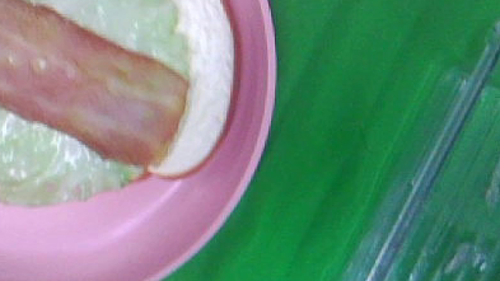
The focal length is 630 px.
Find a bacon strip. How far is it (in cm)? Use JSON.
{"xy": [9, 50], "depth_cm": 25.4}
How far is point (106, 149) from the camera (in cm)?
26.0
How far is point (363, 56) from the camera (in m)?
0.30
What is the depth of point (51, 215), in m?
0.29
